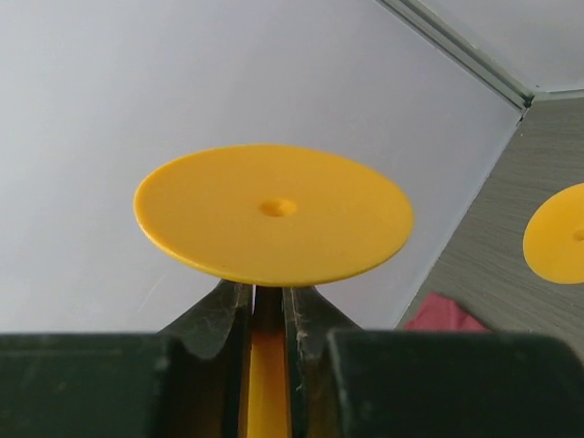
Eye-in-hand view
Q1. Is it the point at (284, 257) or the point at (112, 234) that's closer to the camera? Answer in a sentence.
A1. Depth-wise, of the point at (284, 257) and the point at (112, 234), the nearer is the point at (284, 257).

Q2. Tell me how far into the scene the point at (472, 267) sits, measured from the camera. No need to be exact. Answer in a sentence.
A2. The camera sees the point at (472, 267) at a depth of 0.70 m.

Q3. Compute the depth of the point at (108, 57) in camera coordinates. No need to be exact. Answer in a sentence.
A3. The estimated depth of the point at (108, 57) from the camera is 0.63 m.

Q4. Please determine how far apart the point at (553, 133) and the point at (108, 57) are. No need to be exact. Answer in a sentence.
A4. The distance of the point at (553, 133) from the point at (108, 57) is about 0.74 m.

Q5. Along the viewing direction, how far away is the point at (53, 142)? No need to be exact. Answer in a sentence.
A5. The distance from the camera to the point at (53, 142) is 0.64 m.

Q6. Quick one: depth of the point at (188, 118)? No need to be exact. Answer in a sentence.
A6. The camera sees the point at (188, 118) at a depth of 0.68 m.

